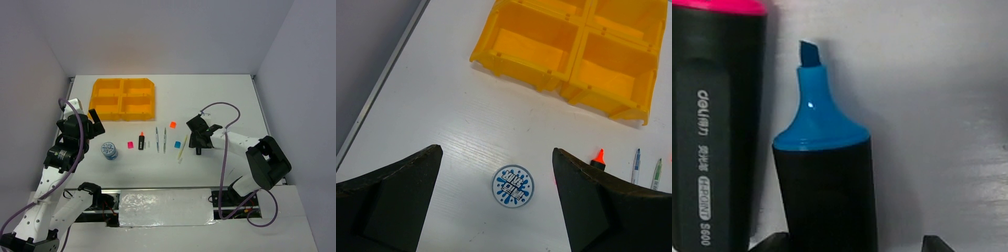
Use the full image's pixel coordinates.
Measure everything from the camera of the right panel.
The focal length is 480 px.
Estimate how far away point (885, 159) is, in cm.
14.5
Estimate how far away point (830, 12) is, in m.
0.129
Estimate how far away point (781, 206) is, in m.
0.151
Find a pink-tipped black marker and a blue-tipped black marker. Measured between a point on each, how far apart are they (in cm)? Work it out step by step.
Pink-tipped black marker: at (711, 127), depth ≈ 12.7 cm
Blue-tipped black marker: at (829, 225), depth ≈ 13.8 cm
Offset across the image ≈ 4.1 cm
Depth offset = 13.8 - 12.7 = 1.1 cm
Straight-line distance = √(offset across the image² + depth offset²) = √(4.1² + 1.1²) = 4.2 cm
